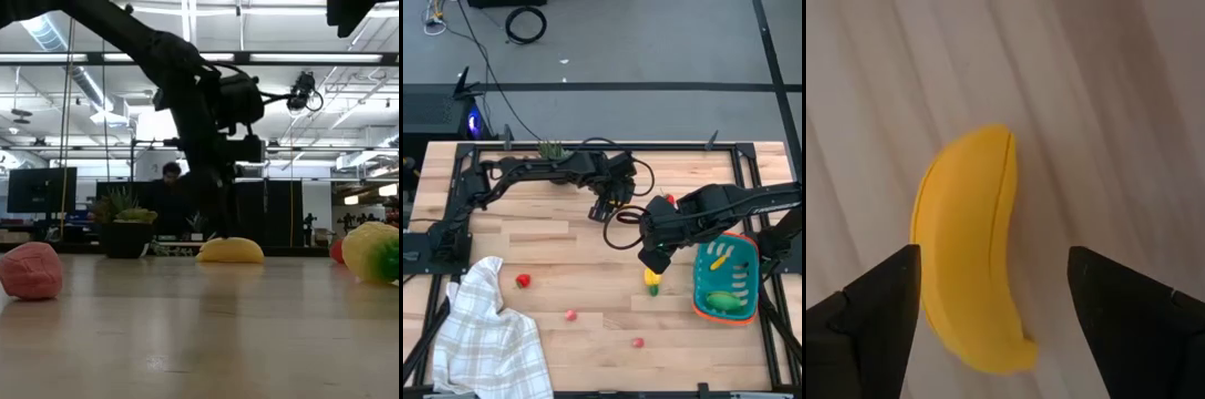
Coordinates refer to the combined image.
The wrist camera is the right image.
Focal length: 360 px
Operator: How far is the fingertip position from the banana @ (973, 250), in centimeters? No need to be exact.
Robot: 2
